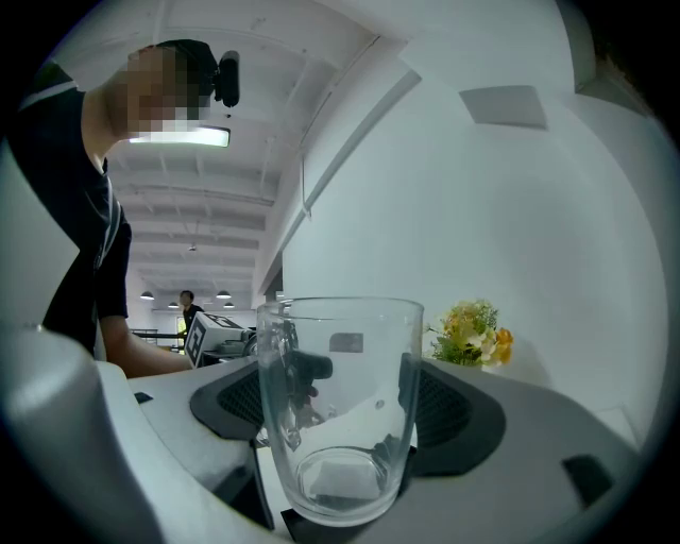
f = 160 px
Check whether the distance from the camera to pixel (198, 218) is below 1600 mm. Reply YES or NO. NO
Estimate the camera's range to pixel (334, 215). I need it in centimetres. That's 103.5 cm.
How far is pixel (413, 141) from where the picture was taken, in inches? It's roughly 21.1 in from the lens.
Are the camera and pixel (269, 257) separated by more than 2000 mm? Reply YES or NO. YES
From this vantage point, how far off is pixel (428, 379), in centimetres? 6.3 cm.
